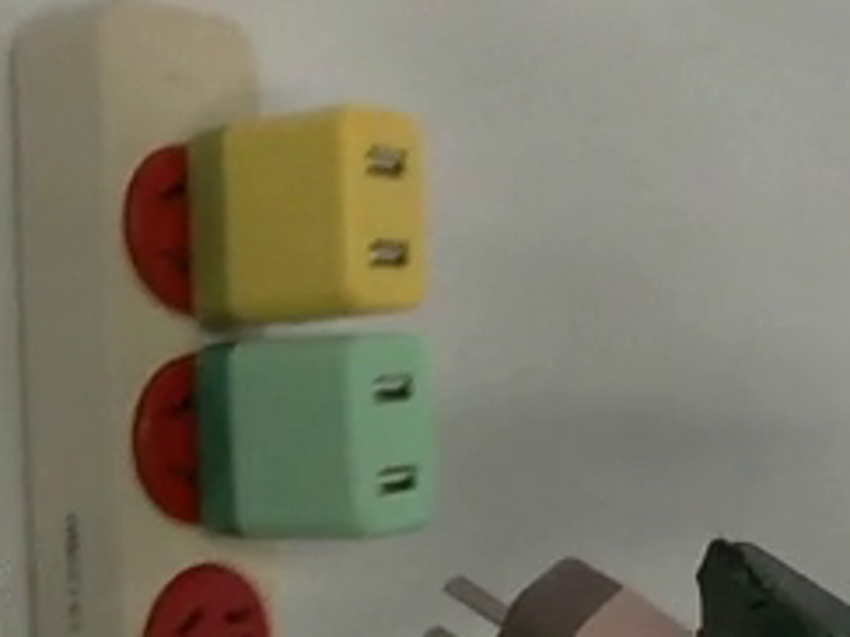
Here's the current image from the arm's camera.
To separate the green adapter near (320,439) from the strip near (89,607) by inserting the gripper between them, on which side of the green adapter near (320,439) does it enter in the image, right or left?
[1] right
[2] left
2
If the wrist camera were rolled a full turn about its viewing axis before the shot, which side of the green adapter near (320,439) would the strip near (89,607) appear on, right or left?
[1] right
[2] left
2
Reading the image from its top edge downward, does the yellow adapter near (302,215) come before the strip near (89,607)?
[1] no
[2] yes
2
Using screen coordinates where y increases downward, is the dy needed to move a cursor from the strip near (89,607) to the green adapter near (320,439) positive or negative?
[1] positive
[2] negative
2
